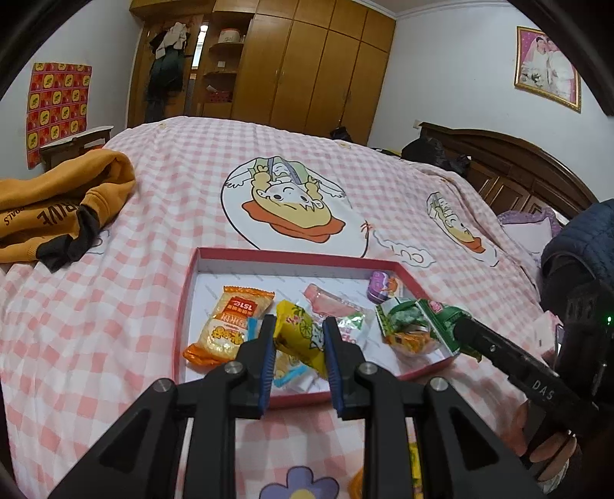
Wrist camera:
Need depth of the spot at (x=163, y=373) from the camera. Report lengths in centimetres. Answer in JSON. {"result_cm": 14.5}
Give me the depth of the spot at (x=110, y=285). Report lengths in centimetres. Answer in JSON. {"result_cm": 18.6}
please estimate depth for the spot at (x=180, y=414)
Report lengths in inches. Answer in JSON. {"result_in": 2.5}
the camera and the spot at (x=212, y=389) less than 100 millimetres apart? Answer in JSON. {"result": true}
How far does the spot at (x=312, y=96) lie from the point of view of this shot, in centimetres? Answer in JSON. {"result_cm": 210.3}
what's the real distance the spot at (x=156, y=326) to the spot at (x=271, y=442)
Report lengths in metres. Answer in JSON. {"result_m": 0.134}
